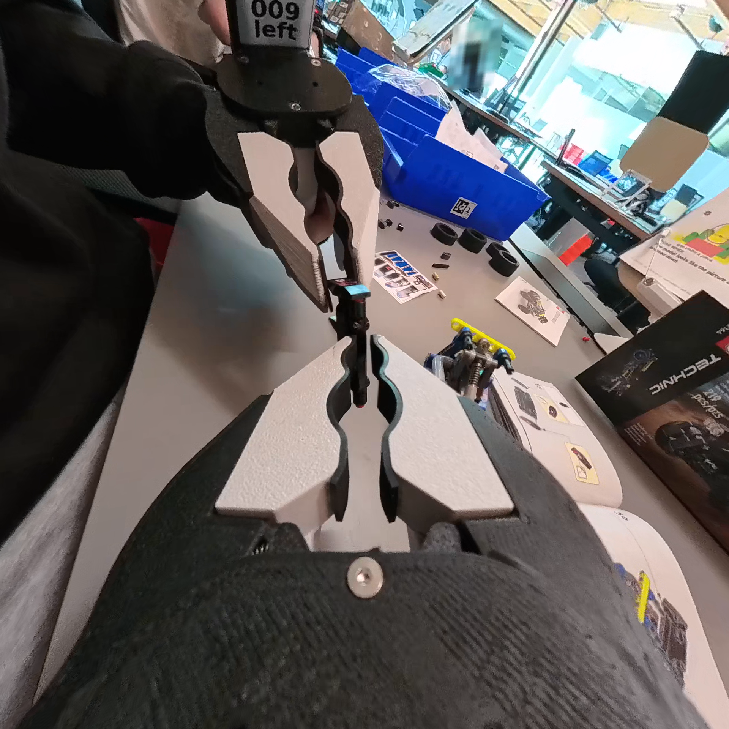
Of the spot at column 13, row 728 and the spot at column 60, row 29, which one is farther from the camera?
=> The spot at column 60, row 29.
What's the distance from my viewpoint to the part-built yellow-and-blue model @ column 477, row 354 (centimeters)?
=> 21.4 centimeters.
I'd like the distance from the camera to the spot at column 96, row 266. Use centimeters.
=> 20.1 centimeters.
